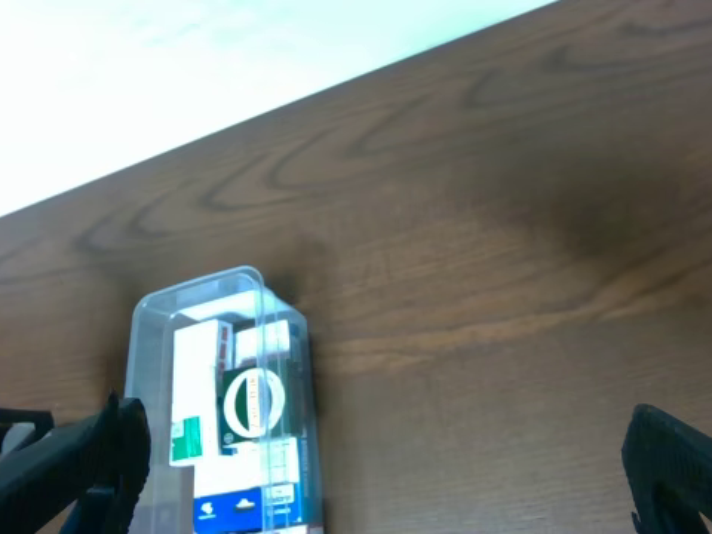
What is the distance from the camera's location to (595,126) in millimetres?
435

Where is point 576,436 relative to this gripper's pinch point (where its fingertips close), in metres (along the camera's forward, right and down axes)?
(0.257, 0.161, 0.094)

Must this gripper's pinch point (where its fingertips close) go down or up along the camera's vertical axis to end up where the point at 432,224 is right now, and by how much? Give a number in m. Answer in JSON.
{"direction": "up", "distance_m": 0.076}

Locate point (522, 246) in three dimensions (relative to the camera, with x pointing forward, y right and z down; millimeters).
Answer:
(422, 150, -18)

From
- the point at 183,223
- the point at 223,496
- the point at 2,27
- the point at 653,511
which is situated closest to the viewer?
the point at 653,511

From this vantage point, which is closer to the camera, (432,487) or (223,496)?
(432,487)

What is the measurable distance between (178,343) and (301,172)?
0.752 feet

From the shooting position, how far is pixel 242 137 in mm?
618

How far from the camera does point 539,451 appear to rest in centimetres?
35.9

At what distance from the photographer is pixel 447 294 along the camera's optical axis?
434 millimetres

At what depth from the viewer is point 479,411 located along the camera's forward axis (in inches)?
15.23

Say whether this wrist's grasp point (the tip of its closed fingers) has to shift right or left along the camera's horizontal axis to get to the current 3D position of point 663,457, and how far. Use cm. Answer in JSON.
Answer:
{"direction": "right", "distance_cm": 4.8}

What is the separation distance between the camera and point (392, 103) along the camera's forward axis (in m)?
0.542

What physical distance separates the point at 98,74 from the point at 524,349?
1.730ft

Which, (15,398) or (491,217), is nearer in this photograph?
(491,217)

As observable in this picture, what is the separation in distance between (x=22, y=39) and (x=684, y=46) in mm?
644

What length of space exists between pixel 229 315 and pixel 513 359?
261mm

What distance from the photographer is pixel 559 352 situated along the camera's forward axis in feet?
1.241

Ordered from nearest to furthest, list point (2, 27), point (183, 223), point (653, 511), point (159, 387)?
1. point (653, 511)
2. point (159, 387)
3. point (2, 27)
4. point (183, 223)

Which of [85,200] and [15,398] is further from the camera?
[85,200]

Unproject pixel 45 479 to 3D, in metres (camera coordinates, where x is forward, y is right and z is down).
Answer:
(0.071, -0.044, 0.030)

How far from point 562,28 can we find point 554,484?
44.1 centimetres

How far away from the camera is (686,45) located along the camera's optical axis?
42.7cm

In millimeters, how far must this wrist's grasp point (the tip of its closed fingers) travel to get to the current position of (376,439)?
338

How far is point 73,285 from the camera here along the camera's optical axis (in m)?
0.640

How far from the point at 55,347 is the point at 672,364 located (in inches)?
26.06

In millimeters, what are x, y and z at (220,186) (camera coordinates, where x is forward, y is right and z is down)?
(601, -165, -99)
